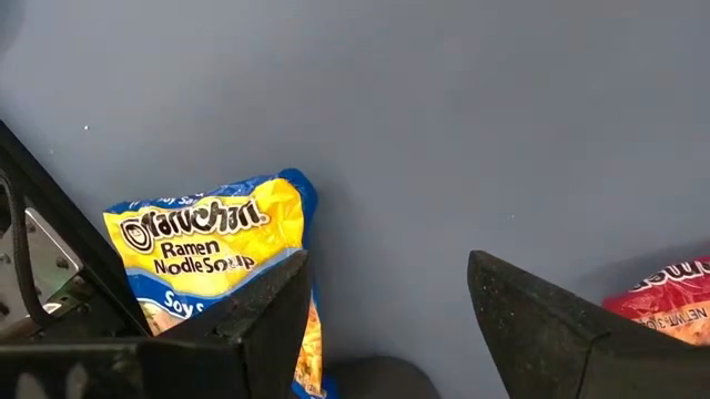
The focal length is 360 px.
**Question:** If the arm picks up objects in order from the right of the image to the left, which does it grab first, the yellow-and-blue noodle packet seen at column 198, row 242 or the light red ramen packet seen at column 663, row 304?
A) the yellow-and-blue noodle packet
B) the light red ramen packet
**Answer:** B

**Question:** Would a gripper entering from the left border of the photo reach the light red ramen packet seen at column 663, row 304 sooner than one entering from the right border?
A) yes
B) no
**Answer:** B

**Question:** If you cut the photo in half but wanted to keep the yellow-and-blue noodle packet seen at column 198, row 242, which half would you keep, left or right?
A) right
B) left
**Answer:** B

